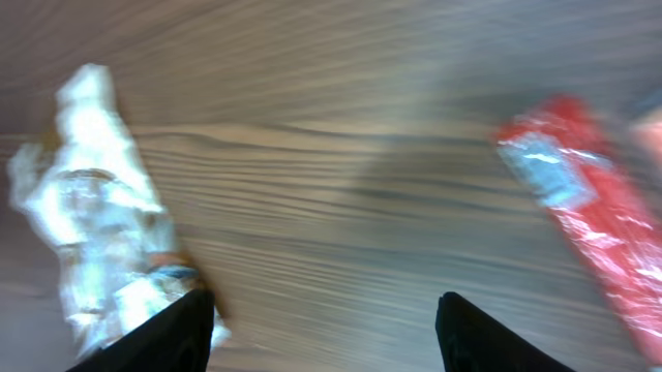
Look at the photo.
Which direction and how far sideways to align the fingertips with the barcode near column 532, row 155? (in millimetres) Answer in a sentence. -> The off-center distance of the barcode near column 532, row 155 from the gripper centerline is 92 mm right.
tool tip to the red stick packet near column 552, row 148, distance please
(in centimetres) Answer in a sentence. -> The red stick packet near column 552, row 148 is located 12.4 cm from the end effector's fingertips.
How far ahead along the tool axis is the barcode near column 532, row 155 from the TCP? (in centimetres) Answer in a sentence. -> The approach depth from the fingertips to the barcode near column 532, row 155 is about 7.2 cm.
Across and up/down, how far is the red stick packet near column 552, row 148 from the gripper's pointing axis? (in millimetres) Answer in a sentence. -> To center the red stick packet near column 552, row 148 on the tool axis, the gripper moves 99 mm right and 24 mm up.
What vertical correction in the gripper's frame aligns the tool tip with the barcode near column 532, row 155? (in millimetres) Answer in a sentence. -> In the gripper's own frame, the vertical correction needed to align with the barcode near column 532, row 155 is 20 mm up.
